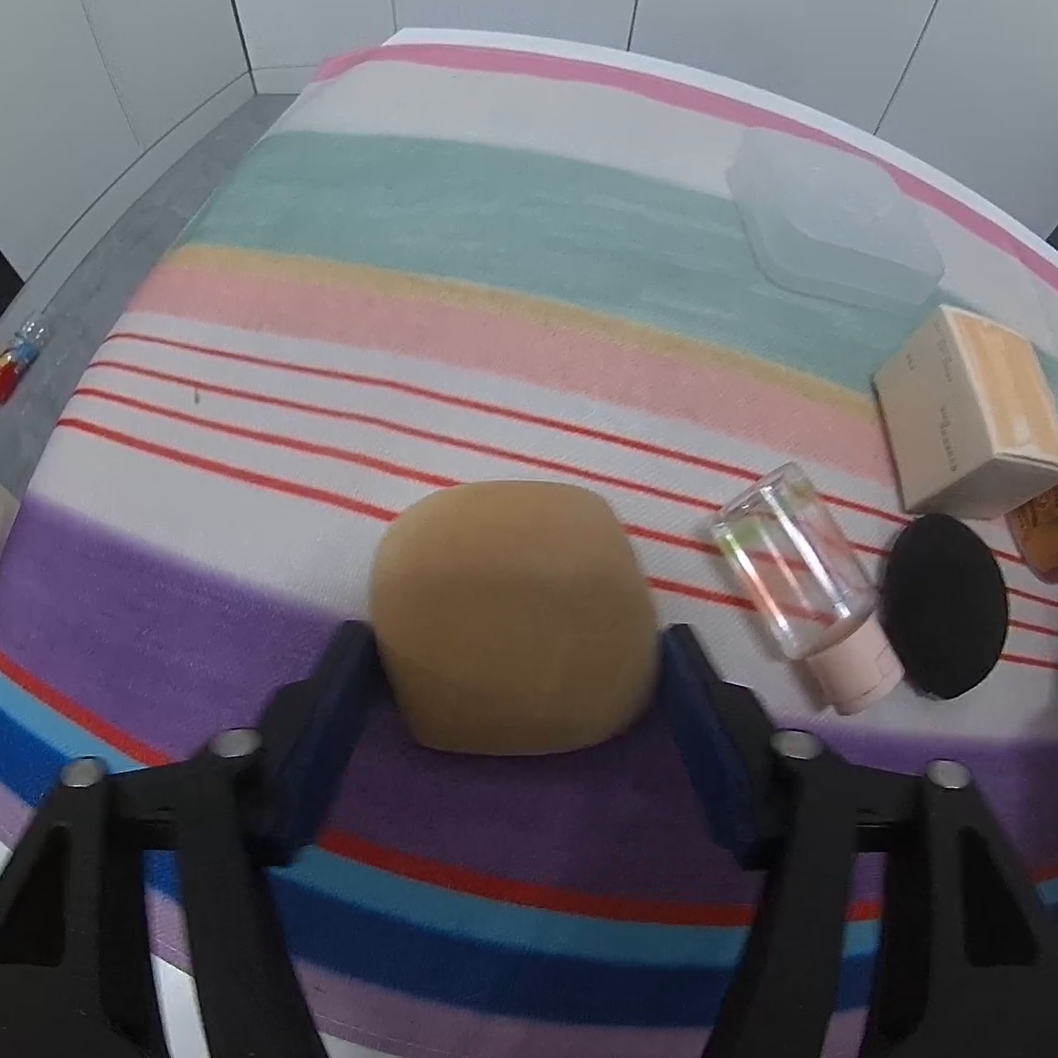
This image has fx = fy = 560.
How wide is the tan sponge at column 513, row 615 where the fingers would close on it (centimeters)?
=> around 6 centimeters
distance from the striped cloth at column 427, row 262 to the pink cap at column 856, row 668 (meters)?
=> around 0.17 meters
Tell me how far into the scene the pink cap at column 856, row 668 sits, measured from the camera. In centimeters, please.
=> around 11 centimeters
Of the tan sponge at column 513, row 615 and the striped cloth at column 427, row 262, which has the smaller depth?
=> the tan sponge
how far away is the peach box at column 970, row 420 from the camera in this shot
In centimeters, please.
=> around 11 centimeters
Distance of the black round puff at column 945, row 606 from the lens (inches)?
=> around 5 inches
